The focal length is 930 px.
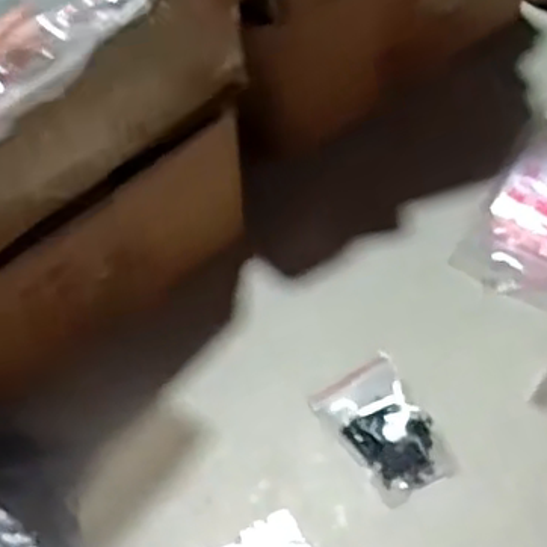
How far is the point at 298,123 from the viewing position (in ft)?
2.01

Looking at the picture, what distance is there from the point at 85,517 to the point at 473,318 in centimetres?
26.8

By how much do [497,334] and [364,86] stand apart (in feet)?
0.62

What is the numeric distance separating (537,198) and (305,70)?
0.18 m

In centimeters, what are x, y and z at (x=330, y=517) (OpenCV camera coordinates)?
(3.2, 13.9, 52.2)

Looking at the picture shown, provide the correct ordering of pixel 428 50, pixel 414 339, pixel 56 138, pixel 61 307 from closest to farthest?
pixel 56 138
pixel 61 307
pixel 414 339
pixel 428 50

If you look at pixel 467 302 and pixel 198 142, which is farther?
pixel 467 302

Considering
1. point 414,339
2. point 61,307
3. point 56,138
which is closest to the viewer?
point 56,138

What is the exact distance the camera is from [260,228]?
0.62 metres

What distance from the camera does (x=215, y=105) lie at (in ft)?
1.72

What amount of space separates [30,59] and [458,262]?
1.151ft

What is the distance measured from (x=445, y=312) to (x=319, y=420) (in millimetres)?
112

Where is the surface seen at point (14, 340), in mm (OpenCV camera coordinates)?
(-139, 36, 508)

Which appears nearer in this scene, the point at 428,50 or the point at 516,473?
the point at 516,473

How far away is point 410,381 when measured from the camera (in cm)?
56.8

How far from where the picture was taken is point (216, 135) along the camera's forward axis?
0.54m

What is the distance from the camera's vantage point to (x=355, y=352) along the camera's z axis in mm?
575

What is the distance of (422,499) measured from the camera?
0.53 metres

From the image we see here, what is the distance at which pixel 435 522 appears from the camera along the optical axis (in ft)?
1.72

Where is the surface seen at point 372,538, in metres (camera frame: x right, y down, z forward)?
(0.056, 0.151, 0.518)

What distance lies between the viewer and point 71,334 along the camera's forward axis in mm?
535

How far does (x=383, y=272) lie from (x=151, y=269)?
152 mm
